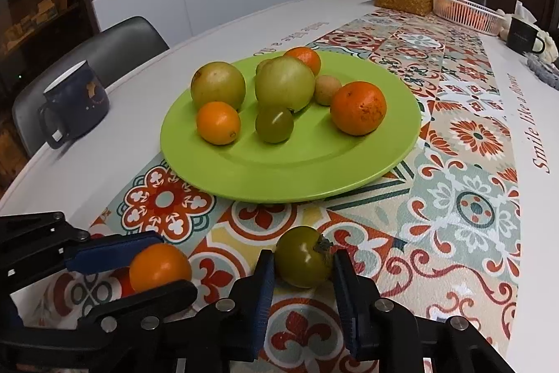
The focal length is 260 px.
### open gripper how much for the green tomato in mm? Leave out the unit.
27

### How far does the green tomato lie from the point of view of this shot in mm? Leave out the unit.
110

